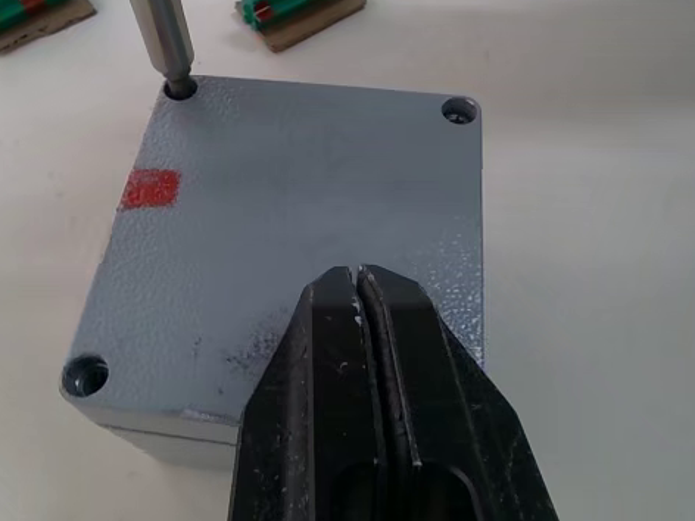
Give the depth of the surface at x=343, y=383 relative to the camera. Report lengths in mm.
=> Approximately 66 mm
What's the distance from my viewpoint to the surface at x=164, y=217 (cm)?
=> Approximately 11.2 cm
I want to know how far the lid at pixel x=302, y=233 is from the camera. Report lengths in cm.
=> Approximately 11.3 cm
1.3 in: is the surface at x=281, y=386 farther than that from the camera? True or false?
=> True
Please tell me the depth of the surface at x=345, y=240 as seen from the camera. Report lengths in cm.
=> Approximately 11.3 cm
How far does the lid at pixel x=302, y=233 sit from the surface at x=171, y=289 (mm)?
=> Approximately 27 mm
